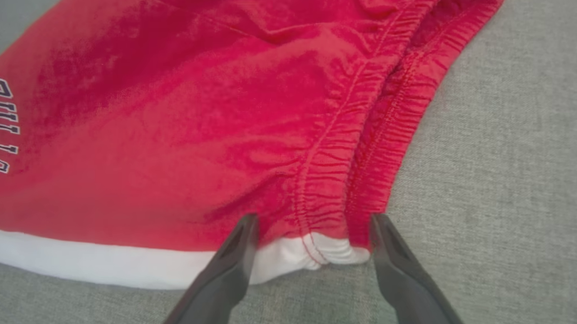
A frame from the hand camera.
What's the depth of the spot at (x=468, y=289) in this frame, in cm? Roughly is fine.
approx. 10 cm
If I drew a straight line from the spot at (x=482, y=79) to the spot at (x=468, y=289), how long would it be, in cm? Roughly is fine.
approx. 11 cm
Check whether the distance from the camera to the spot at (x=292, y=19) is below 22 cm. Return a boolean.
true
